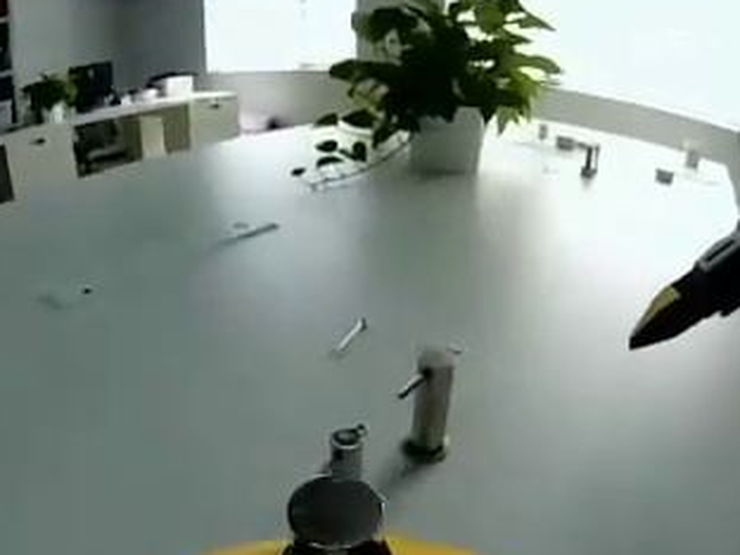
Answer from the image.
Depth reading at the held metal pin at (335, 539)? (in inches) Return JSON. -> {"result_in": 3.6}
The held metal pin at (335, 539) and the surface at (29, 238): distance? (in inches) Return JSON. -> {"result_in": 28.1}
Where along the depth axis is the surface at (29, 238), counting from the camera? (in inches) Return JSON. -> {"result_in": 23.8}
The surface at (48, 522) and the surface at (138, 143): which one is nearer to the camera? Return JSON. -> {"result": "surface at (48, 522)"}
The surface at (335, 20) closer than the surface at (712, 385)? Return JSON. -> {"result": false}
